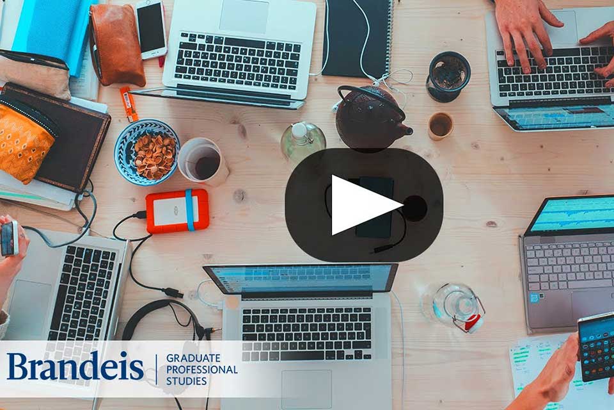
- Give an estimate of the overall length of the brown leather pencil case near [116, 45]. In feet, please.
= 0.6
- Before I pick it up, is the black cast iron teapot near [369, 118] wider than 0.2 feet?
= Yes
- real length of the over-ear headphone near [160, 305], in feet?
= 0.6
